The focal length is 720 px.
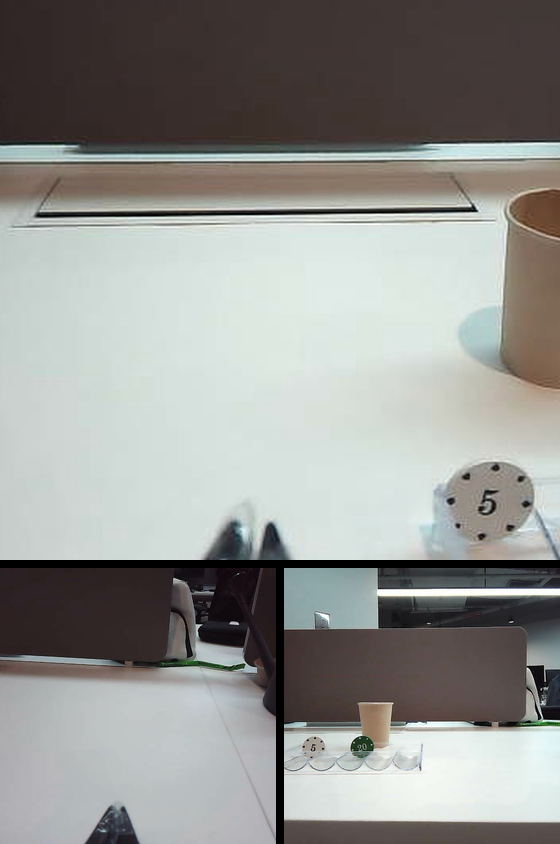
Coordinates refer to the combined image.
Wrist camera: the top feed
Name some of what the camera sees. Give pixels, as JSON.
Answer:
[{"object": "cable hatch", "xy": [255, 194]}]

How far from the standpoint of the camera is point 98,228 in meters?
0.585

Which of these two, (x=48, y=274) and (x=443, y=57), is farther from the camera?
(x=443, y=57)

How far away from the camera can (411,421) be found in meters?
0.367

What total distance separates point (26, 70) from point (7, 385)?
374 millimetres

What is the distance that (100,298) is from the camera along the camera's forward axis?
484 mm

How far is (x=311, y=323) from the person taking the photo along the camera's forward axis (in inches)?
17.80

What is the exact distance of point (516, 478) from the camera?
285 millimetres

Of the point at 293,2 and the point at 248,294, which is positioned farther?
the point at 293,2

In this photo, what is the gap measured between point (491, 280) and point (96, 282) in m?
0.277

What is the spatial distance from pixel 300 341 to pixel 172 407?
92mm

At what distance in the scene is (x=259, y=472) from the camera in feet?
1.106

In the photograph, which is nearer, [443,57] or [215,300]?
[215,300]

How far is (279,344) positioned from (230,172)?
0.307 meters

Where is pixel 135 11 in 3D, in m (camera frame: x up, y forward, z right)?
(0.238, 0.642, -0.128)

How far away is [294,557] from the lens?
0.294m

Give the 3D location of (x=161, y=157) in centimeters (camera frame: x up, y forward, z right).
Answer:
(12.4, 73.0, -11.9)

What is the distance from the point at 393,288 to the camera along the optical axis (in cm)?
49.2
